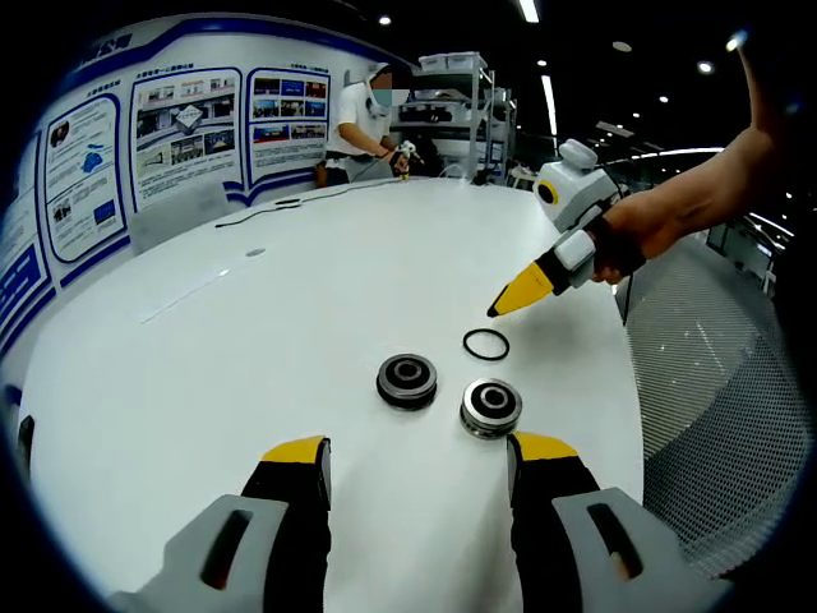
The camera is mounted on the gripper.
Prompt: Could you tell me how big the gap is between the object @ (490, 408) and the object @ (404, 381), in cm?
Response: 2.0

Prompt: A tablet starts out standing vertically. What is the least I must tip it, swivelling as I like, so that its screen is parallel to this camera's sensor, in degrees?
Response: 32

